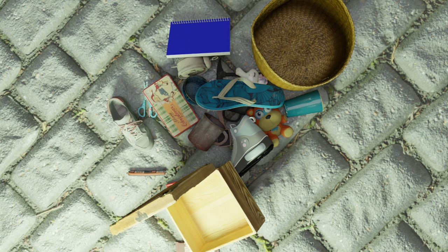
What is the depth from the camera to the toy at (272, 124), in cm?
110.2
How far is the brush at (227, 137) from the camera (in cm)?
114.9
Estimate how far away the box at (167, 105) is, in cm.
113.9
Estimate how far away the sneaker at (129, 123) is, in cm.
113.8
